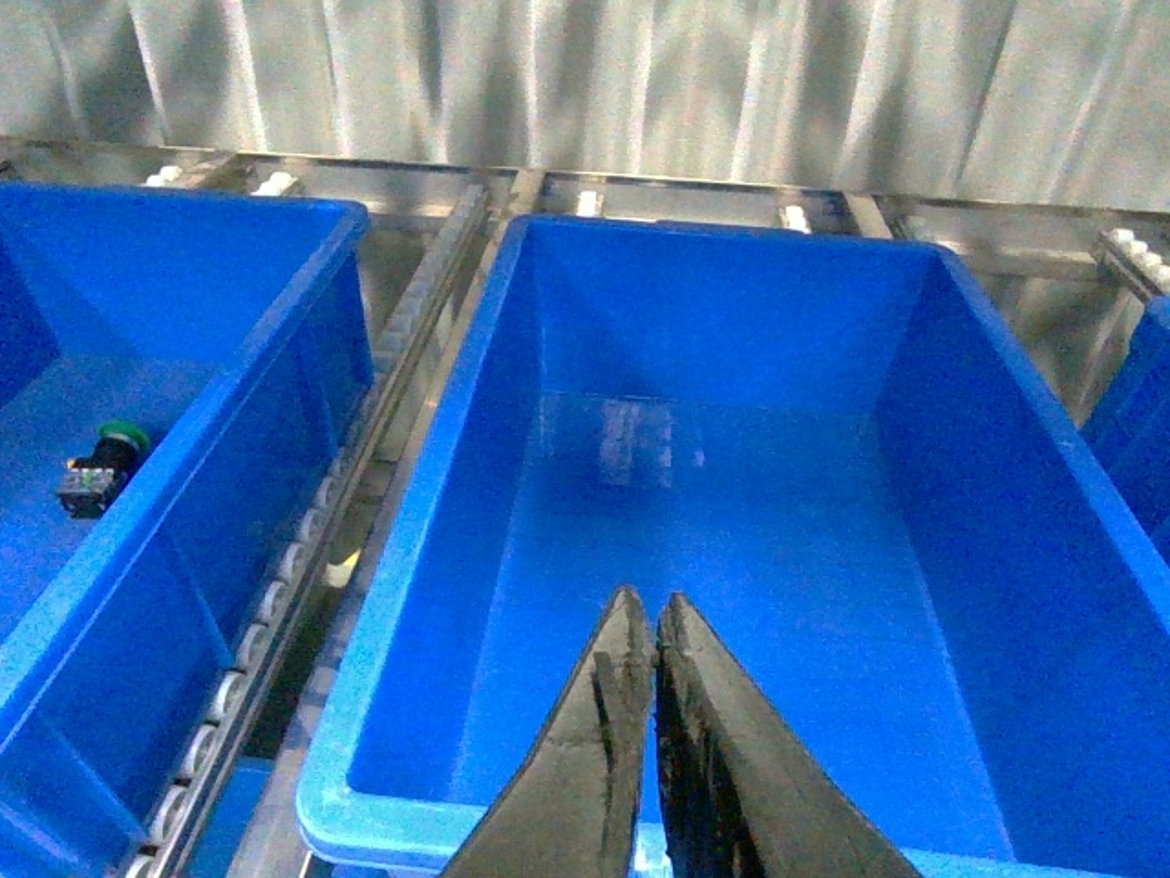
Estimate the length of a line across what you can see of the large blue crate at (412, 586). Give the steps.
Physical size: about 35.9 cm
Opposite edges: (386, 545), (1156, 550)
Size in the image = sqrt((1156 - 386)^2 + (550 - 545)^2) = 770 px
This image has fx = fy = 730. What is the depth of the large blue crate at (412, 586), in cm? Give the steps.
Depth = focal length * physical size / size in the image = 730 * 35.9 / 770 = 34.0 cm
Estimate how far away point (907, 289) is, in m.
0.62
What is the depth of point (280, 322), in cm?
46.9
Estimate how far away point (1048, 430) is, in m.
0.41
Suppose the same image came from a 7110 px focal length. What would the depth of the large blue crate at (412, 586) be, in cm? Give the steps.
Depth = focal length * physical size / size in the image = 7110 * 35.9 / 770 = 331.5 cm
